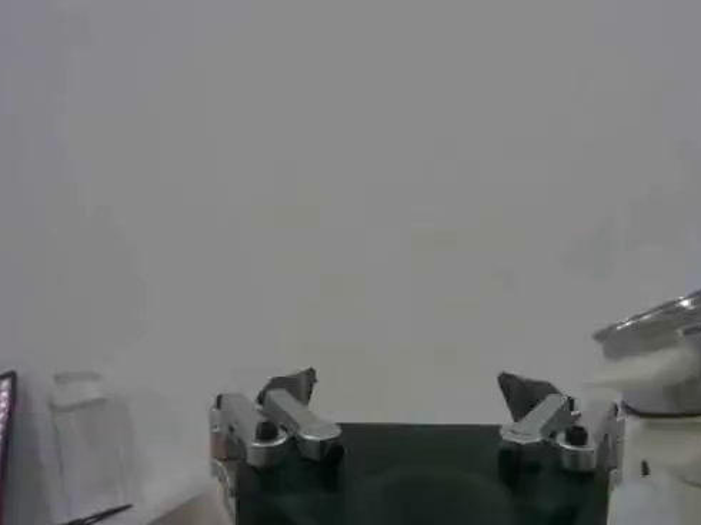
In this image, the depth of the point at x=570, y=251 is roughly 697 mm.
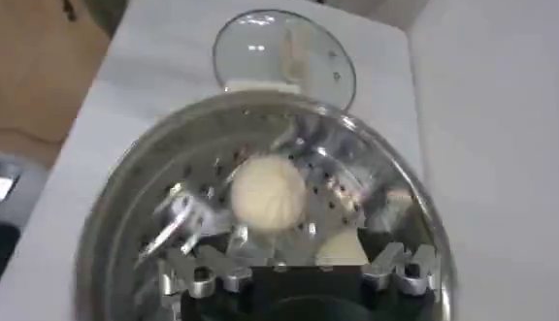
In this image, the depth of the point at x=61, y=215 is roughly 410 mm.
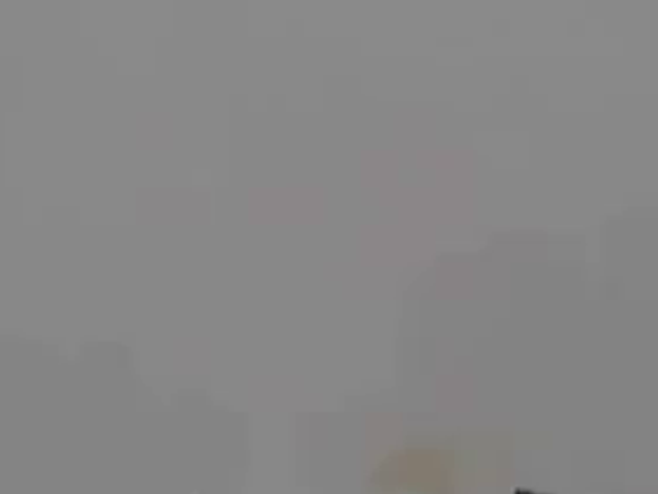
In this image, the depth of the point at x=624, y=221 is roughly 826 mm.
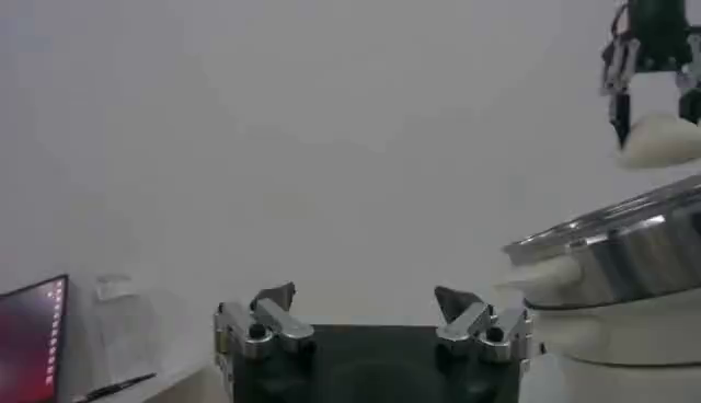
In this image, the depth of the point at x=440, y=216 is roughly 704 mm.
